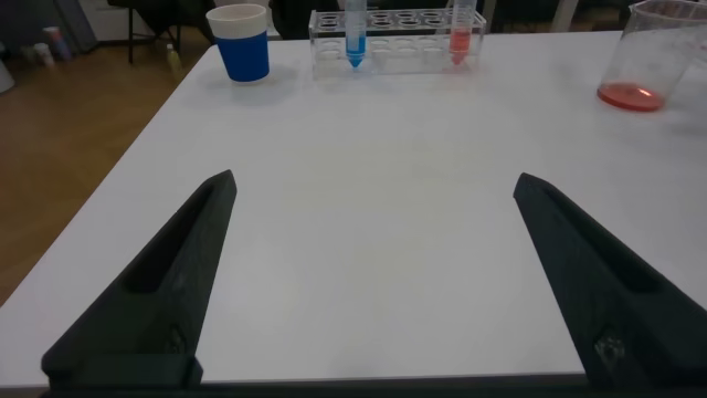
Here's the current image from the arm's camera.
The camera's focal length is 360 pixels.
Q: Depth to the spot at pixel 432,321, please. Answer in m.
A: roughly 0.235 m
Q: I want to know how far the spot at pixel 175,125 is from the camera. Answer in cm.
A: roughly 42.8 cm
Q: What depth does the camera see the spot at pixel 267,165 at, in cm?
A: roughly 36.7 cm
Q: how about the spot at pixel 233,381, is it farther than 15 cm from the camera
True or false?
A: true
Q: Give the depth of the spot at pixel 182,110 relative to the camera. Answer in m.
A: roughly 0.456 m
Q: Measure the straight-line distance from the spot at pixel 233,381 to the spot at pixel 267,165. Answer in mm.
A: roughly 212 mm
